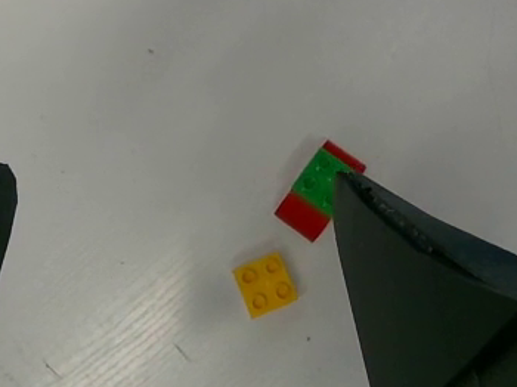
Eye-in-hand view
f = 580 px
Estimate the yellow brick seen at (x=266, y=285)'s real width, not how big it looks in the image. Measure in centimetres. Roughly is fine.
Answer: 3
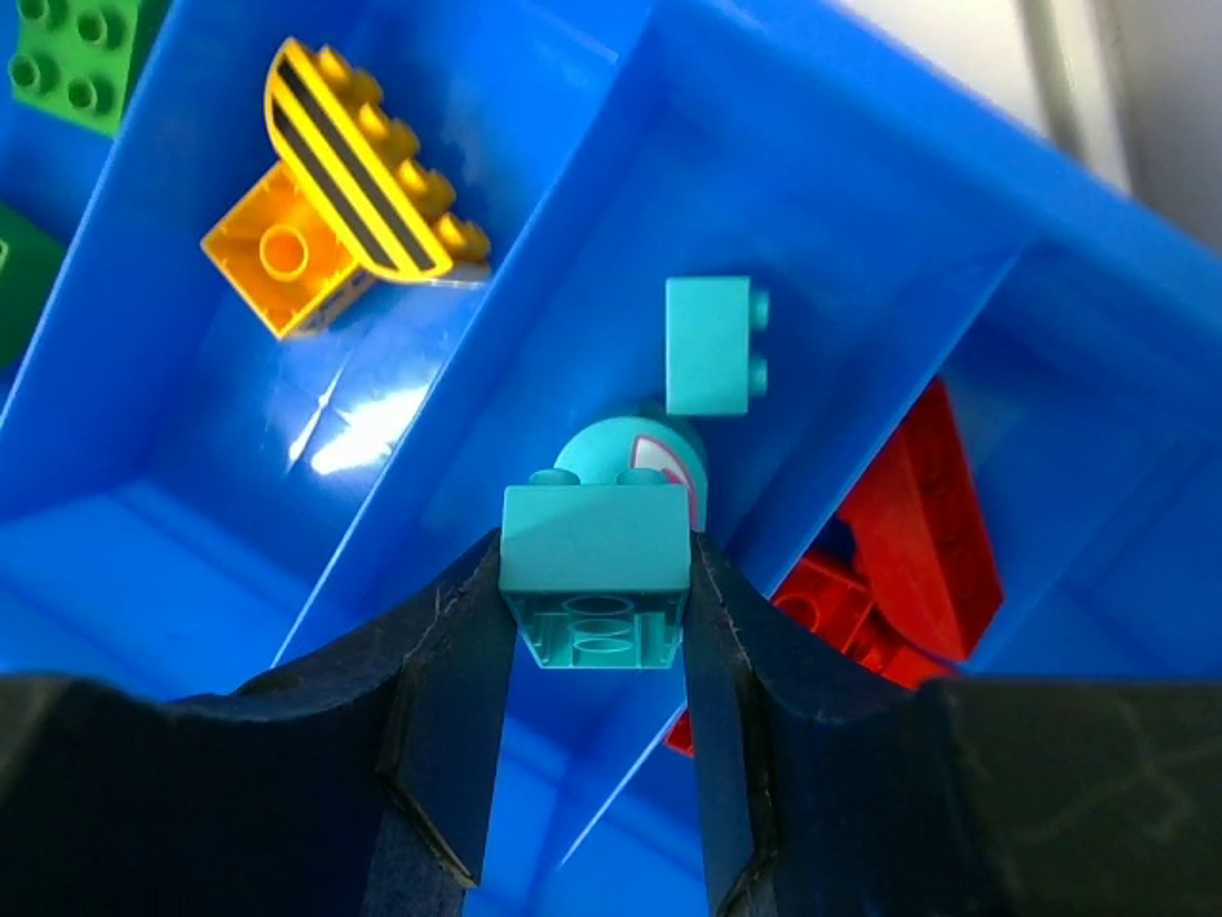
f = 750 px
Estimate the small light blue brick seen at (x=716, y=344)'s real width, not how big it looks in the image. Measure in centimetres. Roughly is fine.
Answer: 2
